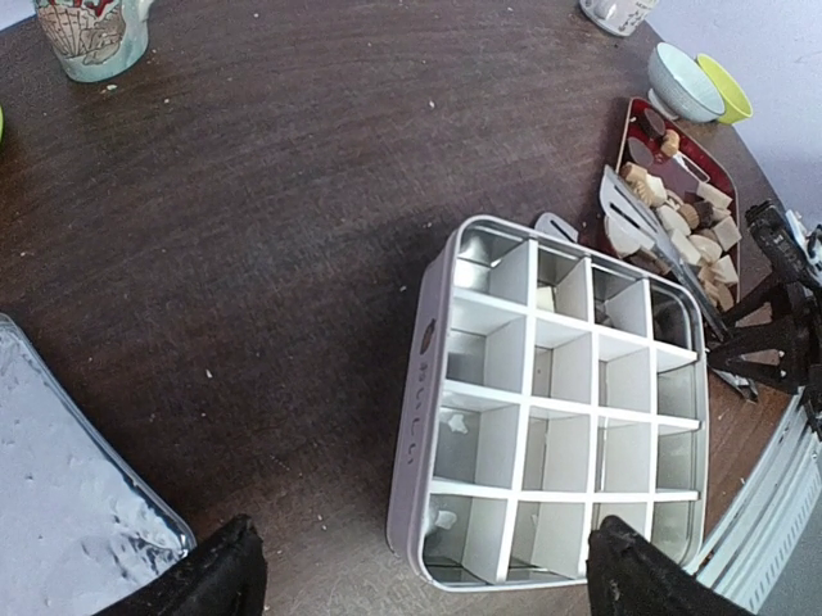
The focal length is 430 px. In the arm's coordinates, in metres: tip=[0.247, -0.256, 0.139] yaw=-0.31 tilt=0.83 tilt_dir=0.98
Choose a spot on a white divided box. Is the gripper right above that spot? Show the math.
White divided box: pixel (501, 507)
Going straight down, the gripper lands at: (353, 505)
Offset right in the image ≈ 0.061 m
Offset up in the image ≈ 0.002 m
Image right, in the arm's axes = (cos(yaw), sin(yaw)) = (cos(-0.31), sin(-0.31)) = (0.952, -0.305)
Image up, in the arm's axes = (-sin(yaw), cos(yaw)) = (0.305, 0.952)
Move = offset right · image right + offset up · image up = 0.061 · (0.952, -0.305) + 0.002 · (0.305, 0.952) = (0.059, -0.017) m
New position = tip + move = (0.247, -0.256) + (0.059, -0.017) = (0.306, -0.273) m
Distance to move = √(0.059² + (-0.017)²) = 0.061 m
Lined up (within 0.02 m)? 0.061 ≥ 0.02, so no
